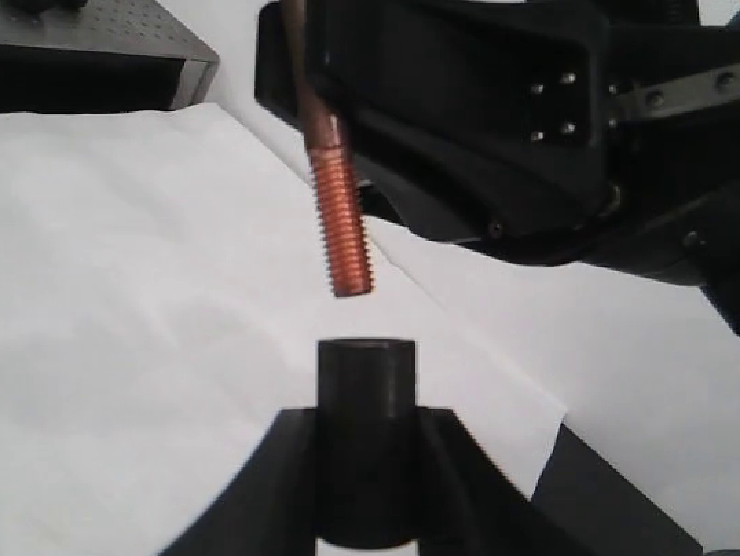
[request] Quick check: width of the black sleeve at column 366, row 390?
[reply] 1.5 centimeters.
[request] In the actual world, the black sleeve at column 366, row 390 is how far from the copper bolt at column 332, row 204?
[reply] 3.5 centimeters.
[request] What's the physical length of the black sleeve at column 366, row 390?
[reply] 3.2 centimeters.
